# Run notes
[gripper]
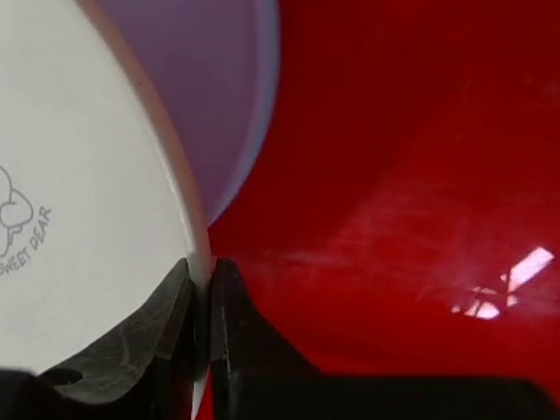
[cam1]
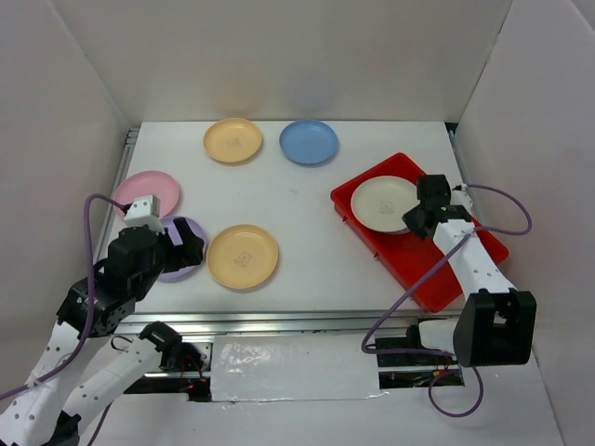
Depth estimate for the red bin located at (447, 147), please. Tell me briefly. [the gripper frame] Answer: 22.0 cm or so.
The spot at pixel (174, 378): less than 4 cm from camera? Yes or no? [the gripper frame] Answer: No.
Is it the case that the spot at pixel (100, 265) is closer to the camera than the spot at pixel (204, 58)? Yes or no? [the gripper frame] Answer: Yes.
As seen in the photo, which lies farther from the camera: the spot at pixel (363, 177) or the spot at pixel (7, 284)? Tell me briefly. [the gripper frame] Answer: Farther: the spot at pixel (363, 177)
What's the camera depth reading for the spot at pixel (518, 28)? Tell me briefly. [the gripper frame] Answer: Somewhere near 20.1 cm.
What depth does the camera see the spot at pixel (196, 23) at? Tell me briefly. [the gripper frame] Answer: The depth is 21.5 cm.
